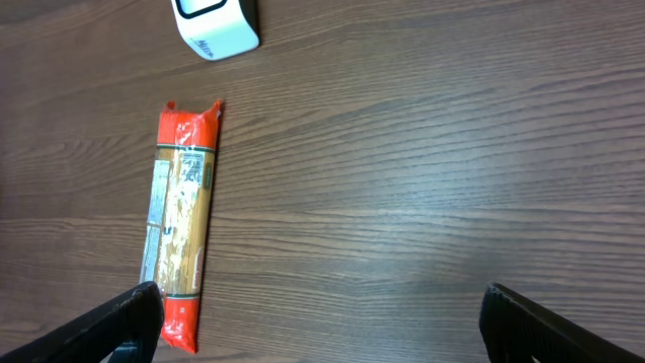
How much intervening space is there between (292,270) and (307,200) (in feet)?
0.270

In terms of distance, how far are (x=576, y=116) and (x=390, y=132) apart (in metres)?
0.173

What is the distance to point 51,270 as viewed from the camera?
0.511 meters

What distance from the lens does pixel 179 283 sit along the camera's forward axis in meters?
0.393

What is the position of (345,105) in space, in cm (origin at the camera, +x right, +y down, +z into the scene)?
(2.7, -8.8, 38.2)

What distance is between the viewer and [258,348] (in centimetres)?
38.1

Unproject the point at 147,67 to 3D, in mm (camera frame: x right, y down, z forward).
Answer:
(-267, -174, 495)

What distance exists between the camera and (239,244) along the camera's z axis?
406mm

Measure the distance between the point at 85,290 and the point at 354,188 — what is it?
433 millimetres

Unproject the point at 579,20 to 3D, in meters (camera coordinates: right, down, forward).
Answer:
(0.248, -0.154, 0.314)

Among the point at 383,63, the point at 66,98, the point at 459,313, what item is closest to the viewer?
the point at 459,313

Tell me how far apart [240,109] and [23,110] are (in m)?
0.460

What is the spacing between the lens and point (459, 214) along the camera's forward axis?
1.079 feet

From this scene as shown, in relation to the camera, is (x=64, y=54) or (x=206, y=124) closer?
(x=206, y=124)

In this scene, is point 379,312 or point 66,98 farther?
point 66,98

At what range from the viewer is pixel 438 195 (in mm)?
337

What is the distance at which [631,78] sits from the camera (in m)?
0.296

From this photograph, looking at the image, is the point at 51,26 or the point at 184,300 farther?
the point at 51,26

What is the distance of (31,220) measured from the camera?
540mm

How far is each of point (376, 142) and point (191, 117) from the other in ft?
0.757

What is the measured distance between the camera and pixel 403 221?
346 mm

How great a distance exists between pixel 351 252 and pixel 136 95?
1.319 feet

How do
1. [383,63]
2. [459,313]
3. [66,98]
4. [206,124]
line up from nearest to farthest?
[459,313], [383,63], [206,124], [66,98]
